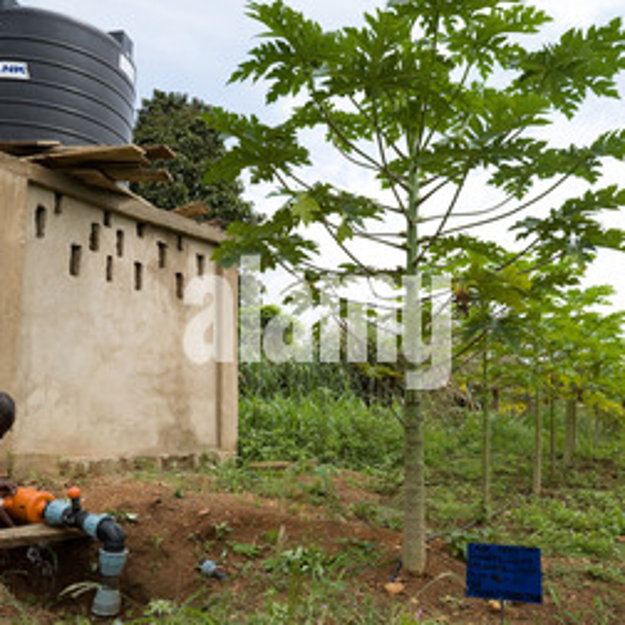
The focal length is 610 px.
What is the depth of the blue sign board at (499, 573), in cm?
224.8
